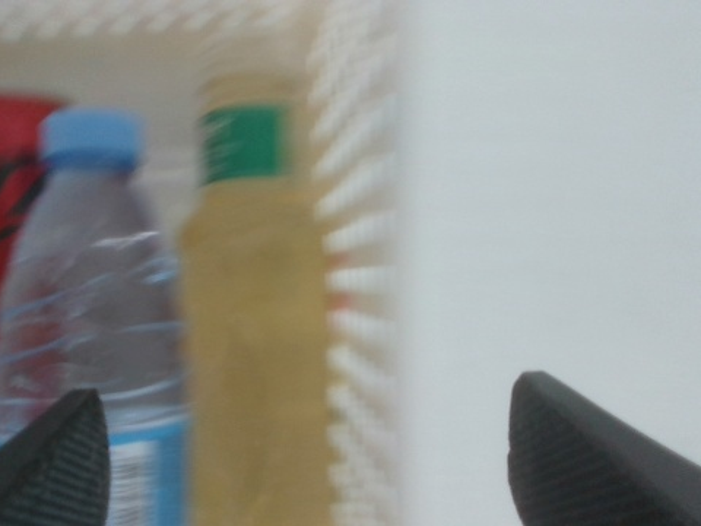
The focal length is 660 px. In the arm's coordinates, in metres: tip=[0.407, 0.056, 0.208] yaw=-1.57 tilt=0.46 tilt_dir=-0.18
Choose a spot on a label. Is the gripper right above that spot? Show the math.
Label: pixel (148, 452)
Spot straight below the gripper: (271, 368)
Error right in the picture ≈ -0.041 m
Error up in the picture ≈ -0.017 m
Picture right, in the arm's axes = (cos(yaw), sin(yaw)) = (cos(-1.57), sin(-1.57)) = (0.001, -1.000)
Picture up, in the arm's axes = (-sin(yaw), cos(yaw)) = (1.000, 0.001)
Move = error right × picture right + error up × picture up = -0.041 × (0.001, -1.000) + (-0.017) × (1.000, 0.001) = (-0.017, 0.041) m
Target = tip + move = (0.407, 0.056) + (-0.017, 0.041) = (0.390, 0.097) m
Length of the move = √((-0.017)² + 0.041²) = 0.044 m
Lined up (within 0.02 m)? 0.044 ≥ 0.02, so no
